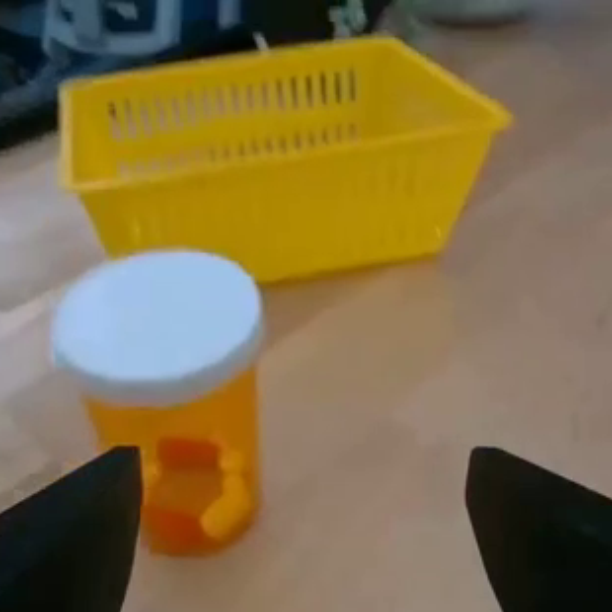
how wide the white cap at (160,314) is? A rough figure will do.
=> Maybe 4 cm.
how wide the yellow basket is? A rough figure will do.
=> Maybe 14 cm.
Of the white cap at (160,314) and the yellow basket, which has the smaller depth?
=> The white cap is closer.
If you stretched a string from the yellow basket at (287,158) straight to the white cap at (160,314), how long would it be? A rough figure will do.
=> Just about 10 cm.
